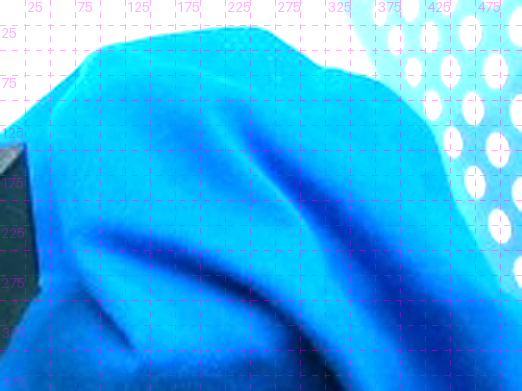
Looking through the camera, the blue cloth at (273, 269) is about 9.6 centimetres away.
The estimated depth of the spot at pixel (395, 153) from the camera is 12.5 centimetres.
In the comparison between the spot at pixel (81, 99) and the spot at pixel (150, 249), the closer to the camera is the spot at pixel (150, 249).
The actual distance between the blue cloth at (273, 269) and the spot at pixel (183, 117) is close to 3.3 centimetres.
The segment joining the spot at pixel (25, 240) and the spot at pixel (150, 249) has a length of 1.8 centimetres.
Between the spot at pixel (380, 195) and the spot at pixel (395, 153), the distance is 1.5 centimetres.
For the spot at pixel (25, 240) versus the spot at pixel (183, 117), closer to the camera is the spot at pixel (25, 240).
